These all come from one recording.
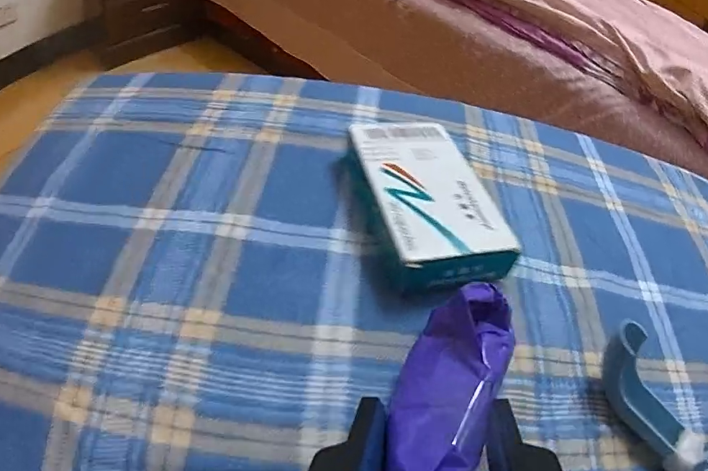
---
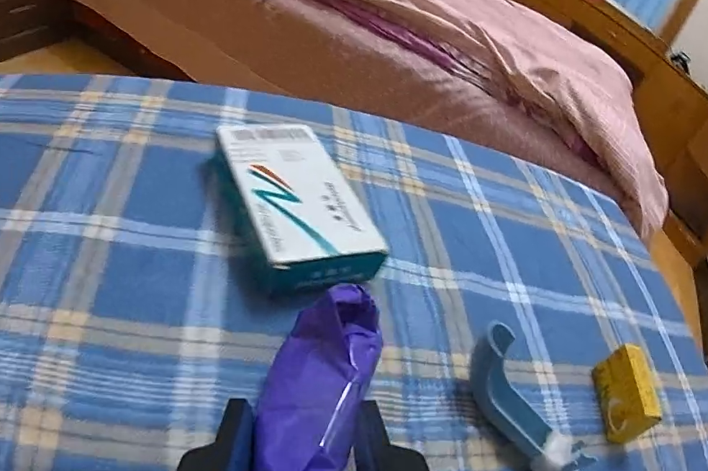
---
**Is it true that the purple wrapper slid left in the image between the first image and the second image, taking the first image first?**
yes

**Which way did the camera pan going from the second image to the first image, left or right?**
left

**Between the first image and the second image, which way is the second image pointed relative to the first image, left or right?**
right

